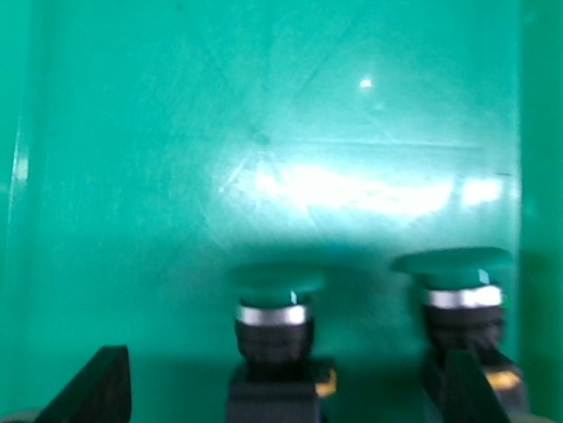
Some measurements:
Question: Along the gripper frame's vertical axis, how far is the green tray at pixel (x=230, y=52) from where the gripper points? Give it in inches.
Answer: up 4.0 inches

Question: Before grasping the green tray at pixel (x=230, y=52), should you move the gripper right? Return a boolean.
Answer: false

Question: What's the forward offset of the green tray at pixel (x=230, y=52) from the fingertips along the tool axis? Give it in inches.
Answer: 3.1 inches

